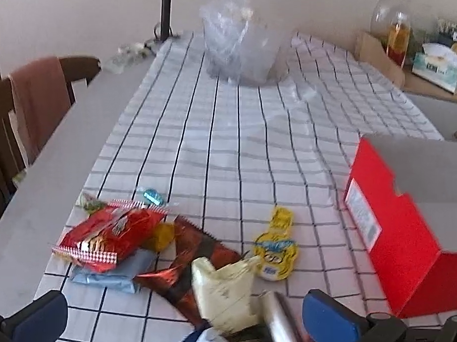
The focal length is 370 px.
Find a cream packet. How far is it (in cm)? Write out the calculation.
Location: (224, 288)
Endpoints: (226, 265), (229, 336)
Size in pixels = sqrt((229 - 226)^2 + (336 - 265)^2) = 71 px
Real size: about 6.5 cm
Distance from the camera = focal length * real size / size in pixels = 370 * 6.5 / 71 = 33.9 cm
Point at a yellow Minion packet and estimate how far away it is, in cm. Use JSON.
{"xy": [276, 253], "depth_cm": 41.1}
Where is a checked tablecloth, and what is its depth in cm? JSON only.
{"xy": [215, 133], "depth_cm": 62.4}
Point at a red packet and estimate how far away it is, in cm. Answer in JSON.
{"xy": [111, 239], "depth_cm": 36.5}
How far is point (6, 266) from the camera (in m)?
0.40
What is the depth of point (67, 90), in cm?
91.7
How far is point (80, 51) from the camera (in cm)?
116.2
